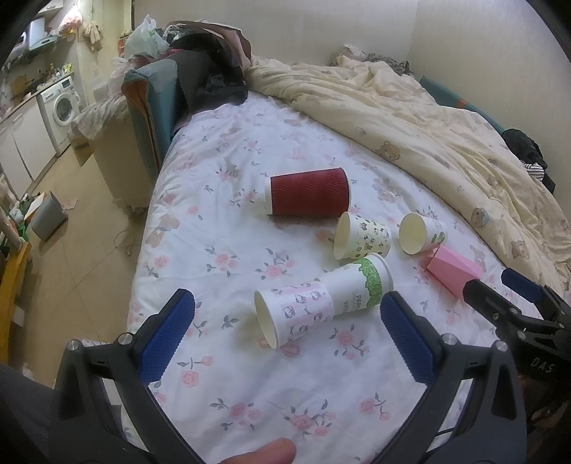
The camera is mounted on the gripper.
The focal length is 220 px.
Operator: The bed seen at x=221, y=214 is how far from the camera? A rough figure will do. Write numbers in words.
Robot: Three hundred forty-two millimetres
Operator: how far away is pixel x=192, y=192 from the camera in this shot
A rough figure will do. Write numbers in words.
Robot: Three hundred fifty-two millimetres
